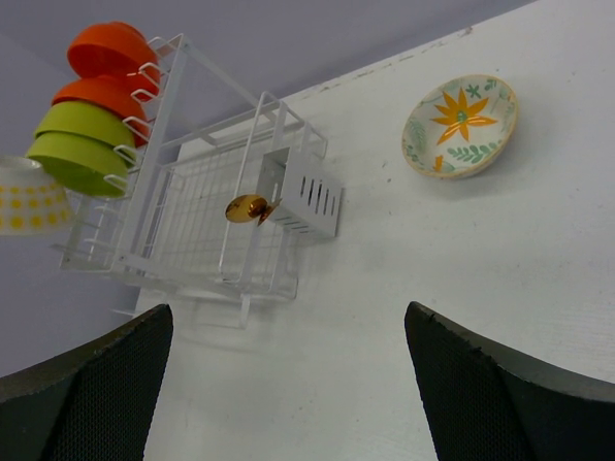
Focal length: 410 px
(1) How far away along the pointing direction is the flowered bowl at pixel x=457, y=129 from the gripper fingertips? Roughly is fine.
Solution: approximately 335 millimetres
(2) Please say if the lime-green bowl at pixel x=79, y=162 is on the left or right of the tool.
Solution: left
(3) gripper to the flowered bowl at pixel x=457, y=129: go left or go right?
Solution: right
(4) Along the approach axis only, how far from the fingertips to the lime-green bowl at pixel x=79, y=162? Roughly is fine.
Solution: approximately 268 millimetres
